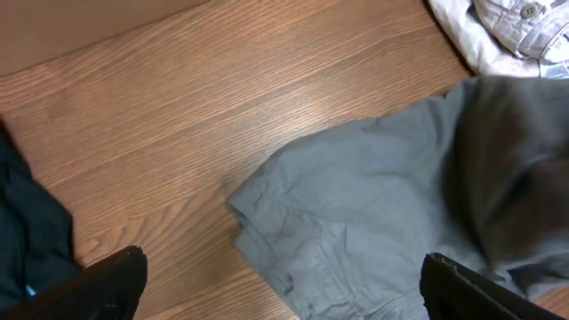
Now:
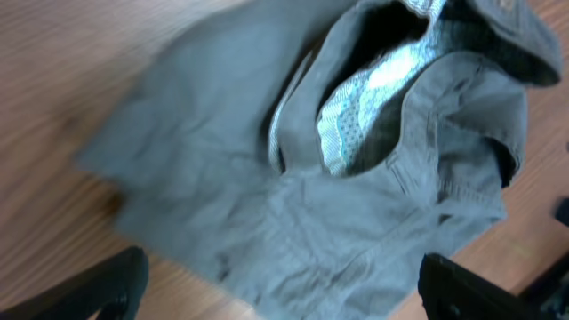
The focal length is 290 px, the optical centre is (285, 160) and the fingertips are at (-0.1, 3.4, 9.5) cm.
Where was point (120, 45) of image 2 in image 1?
[255, 150]
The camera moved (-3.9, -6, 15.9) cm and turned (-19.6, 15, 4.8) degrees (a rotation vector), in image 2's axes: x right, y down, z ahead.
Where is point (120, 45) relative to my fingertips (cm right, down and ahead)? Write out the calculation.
Same point in image 1: (255, 150)
Lens distortion: small
Corrected for the turn = (255, 150) rotated by (19.6, -15, -4.8) degrees = (162, 47)
Parallax in x = 162 - 120 = 42 px
Pixels from centre = 162 - 285 = -123 px
Depth = (focal length × move right - pixels from centre × move ahead) / parallax = (290 × (-3.9) - (-123) × 15.9) / 42 = (-1131 - (-1955.7)) / 42 = 824.7 / 42 = 19.6 cm
Right of the camera ≈ -11.3 cm
Down from the camera ≈ -7.9 cm
From the fingertips = (right, down, depth) - fingertips = (-11.3, -7.9, 19.6) - (-0.1, 3.4, 9.5) = (-11.2, -11.3, 10.1) cm
Between the fingers? no
